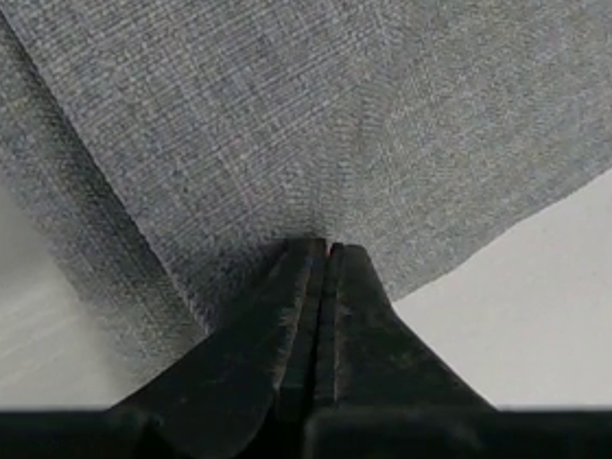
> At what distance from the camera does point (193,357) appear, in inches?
3.8
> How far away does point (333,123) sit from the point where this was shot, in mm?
166
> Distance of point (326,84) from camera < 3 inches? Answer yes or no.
no
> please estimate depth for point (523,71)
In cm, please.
18.4
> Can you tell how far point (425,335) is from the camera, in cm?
21.5
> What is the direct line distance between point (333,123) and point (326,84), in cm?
0.9
